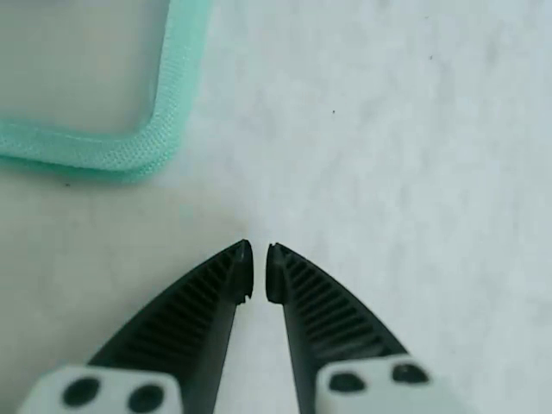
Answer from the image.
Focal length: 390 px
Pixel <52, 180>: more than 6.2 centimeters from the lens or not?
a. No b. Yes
b
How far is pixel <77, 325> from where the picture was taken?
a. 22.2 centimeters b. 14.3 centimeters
b
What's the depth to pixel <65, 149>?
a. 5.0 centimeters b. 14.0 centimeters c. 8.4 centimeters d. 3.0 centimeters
b
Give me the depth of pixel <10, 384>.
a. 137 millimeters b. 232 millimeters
a
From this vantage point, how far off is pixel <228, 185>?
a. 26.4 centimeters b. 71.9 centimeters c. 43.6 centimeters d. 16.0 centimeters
d
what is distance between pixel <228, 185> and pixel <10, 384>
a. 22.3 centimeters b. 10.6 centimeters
b
